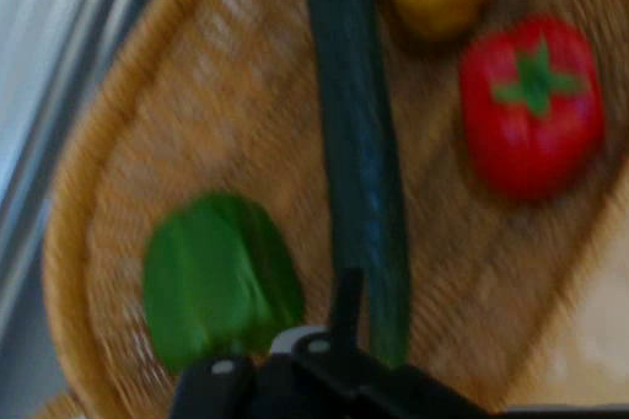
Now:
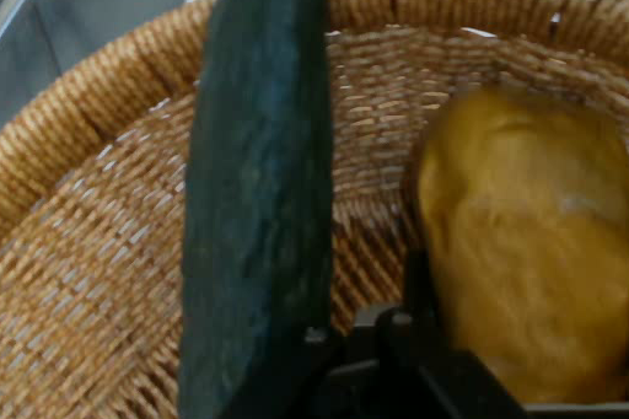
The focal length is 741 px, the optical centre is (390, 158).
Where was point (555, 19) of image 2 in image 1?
out of view
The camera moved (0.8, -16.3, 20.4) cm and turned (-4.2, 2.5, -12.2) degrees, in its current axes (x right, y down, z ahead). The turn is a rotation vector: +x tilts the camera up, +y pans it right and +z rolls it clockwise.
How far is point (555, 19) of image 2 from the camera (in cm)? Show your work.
Same point in image 1: out of view, so can't triangulate
Estimated depth ≈ 18.0 cm
